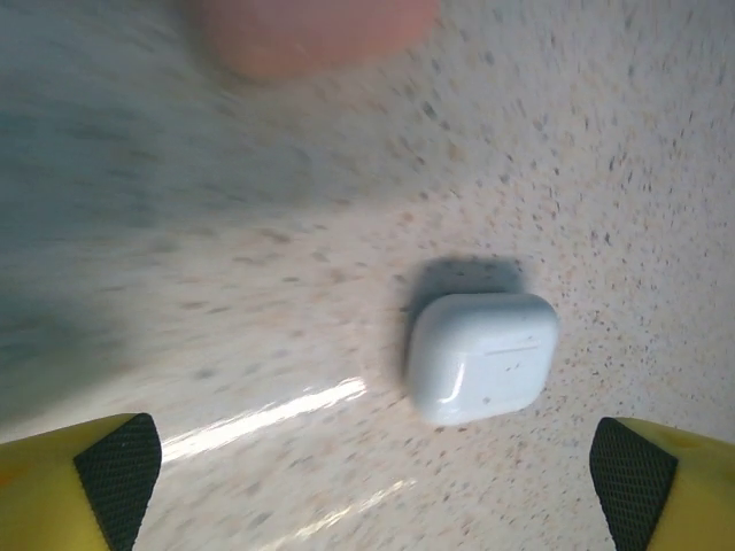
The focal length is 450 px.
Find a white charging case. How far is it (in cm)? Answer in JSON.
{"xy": [480, 350], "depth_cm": 13.8}
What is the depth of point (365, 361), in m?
0.143
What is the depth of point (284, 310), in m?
0.125
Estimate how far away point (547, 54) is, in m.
0.152
